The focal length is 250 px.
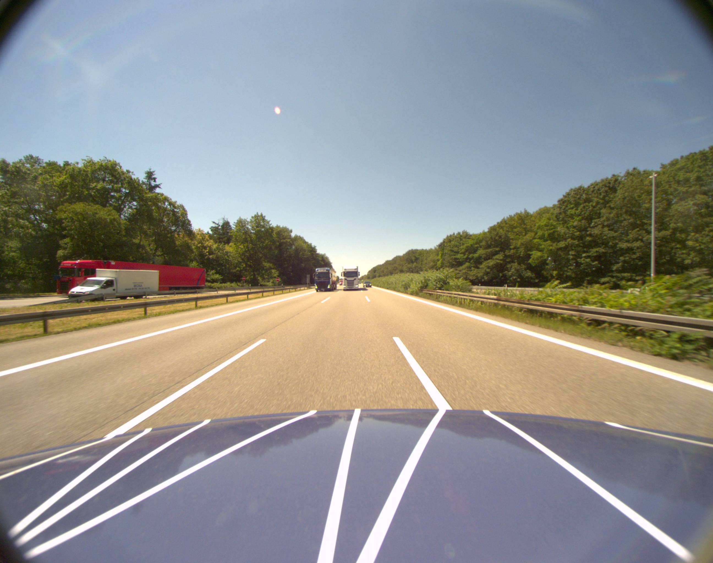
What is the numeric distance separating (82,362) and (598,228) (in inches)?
2377

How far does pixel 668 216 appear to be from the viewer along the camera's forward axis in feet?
122

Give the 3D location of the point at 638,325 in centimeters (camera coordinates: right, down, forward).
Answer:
(605, 89, 540)

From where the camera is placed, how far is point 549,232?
50.7 m

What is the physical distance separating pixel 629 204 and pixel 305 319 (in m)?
55.2

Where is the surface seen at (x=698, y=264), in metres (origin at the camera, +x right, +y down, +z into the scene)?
(53.44, -3.19, 39.26)

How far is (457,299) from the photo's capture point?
1546 cm

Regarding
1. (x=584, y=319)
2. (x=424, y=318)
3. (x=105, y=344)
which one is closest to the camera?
(x=584, y=319)

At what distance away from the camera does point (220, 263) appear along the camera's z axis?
236 ft

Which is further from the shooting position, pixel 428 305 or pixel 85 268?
pixel 85 268

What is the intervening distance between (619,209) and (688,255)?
11.7 m

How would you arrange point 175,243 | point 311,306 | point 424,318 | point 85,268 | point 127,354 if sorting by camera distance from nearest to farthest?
point 127,354 < point 424,318 < point 311,306 < point 85,268 < point 175,243

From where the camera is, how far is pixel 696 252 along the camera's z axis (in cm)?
3484

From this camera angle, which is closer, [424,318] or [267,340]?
[267,340]

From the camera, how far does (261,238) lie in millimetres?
72840

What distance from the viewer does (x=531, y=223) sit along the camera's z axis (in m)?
59.2

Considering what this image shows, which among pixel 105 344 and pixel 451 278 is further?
pixel 451 278

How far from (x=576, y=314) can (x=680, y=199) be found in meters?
52.5

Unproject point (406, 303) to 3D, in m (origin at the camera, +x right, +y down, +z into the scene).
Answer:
(3.33, 1.31, 17.19)

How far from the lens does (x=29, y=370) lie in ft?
16.6

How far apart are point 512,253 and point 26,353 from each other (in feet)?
245

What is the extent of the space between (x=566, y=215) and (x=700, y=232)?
57.0 ft

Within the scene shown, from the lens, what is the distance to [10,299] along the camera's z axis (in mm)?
22421
